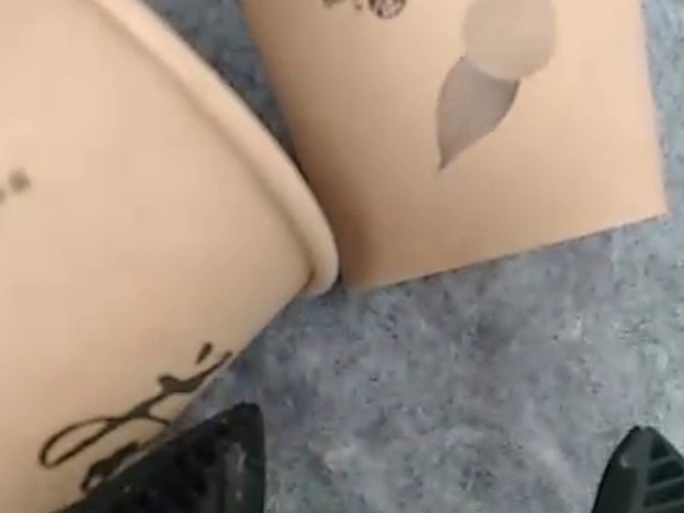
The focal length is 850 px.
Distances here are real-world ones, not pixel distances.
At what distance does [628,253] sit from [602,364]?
26mm

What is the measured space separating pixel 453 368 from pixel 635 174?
55mm

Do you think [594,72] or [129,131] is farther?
[594,72]

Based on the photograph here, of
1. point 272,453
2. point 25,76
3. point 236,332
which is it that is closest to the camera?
point 25,76

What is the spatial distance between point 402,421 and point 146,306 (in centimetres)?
7.4

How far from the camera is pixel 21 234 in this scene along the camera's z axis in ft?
0.277

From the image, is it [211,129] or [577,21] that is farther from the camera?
[577,21]

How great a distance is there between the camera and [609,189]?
4.69 inches

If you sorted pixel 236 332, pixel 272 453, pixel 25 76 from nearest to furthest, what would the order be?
pixel 25 76 → pixel 236 332 → pixel 272 453

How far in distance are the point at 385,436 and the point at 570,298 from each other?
5.0 cm

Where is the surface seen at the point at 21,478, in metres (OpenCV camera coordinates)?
(-0.035, 0.024, 0.092)

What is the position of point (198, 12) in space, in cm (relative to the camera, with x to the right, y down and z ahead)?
(-2.7, -4.5, 16.1)

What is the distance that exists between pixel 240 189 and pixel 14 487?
41 mm

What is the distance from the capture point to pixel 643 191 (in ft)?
0.405

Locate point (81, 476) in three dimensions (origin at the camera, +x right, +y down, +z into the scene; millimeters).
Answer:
(-31, 26, 99)

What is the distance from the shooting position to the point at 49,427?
9.3 centimetres

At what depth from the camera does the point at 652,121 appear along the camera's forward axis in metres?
0.131

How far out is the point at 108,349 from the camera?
9.3cm

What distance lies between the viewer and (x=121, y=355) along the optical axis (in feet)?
0.311

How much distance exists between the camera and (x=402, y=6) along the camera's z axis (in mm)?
116

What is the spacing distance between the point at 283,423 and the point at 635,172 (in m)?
0.071

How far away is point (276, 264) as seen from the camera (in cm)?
10.4

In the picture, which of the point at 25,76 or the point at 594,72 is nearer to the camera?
the point at 25,76
